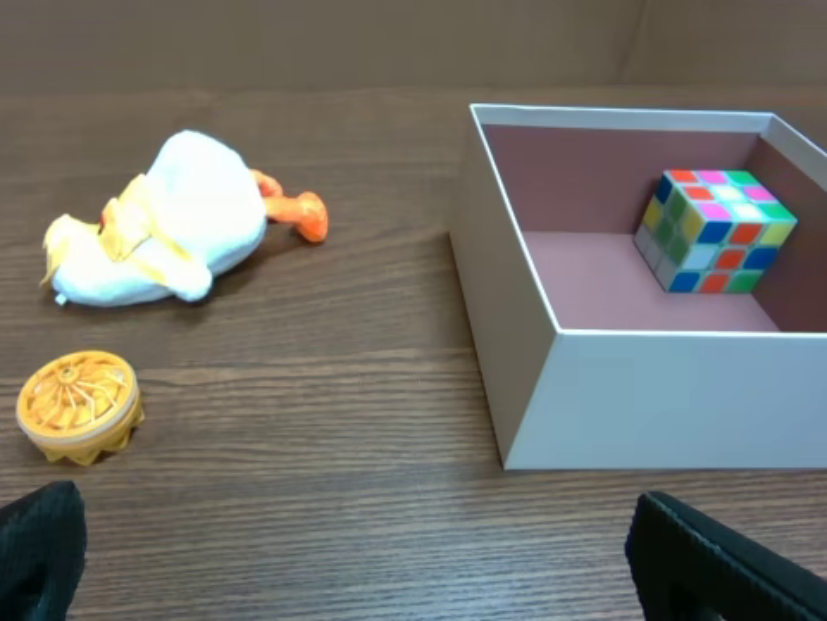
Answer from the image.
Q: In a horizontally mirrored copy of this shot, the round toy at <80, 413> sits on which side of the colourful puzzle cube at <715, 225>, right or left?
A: Right.
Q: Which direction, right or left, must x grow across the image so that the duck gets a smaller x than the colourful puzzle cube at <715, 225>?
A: Right.
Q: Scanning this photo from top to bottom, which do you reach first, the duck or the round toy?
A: The duck.
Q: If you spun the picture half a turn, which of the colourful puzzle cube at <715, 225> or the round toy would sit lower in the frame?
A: The colourful puzzle cube.
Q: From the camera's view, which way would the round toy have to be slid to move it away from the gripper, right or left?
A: Left.
